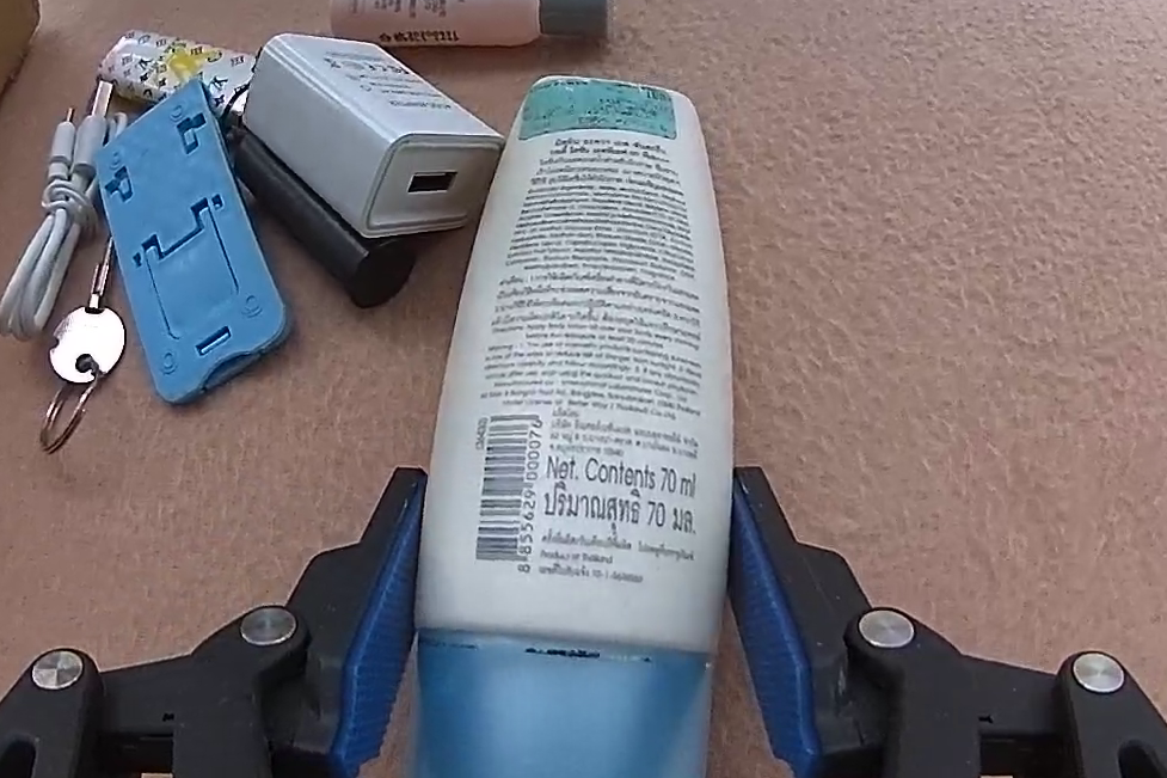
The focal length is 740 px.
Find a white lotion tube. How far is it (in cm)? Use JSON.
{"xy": [589, 374], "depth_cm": 10.4}
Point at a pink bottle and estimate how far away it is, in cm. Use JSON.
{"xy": [466, 7], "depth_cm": 16.8}
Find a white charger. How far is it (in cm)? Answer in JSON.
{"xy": [367, 147], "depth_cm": 12.8}
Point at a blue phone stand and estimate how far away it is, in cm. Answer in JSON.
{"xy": [190, 243], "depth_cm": 14.9}
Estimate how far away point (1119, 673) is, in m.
0.060
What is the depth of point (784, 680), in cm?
7.5
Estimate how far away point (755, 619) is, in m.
0.089
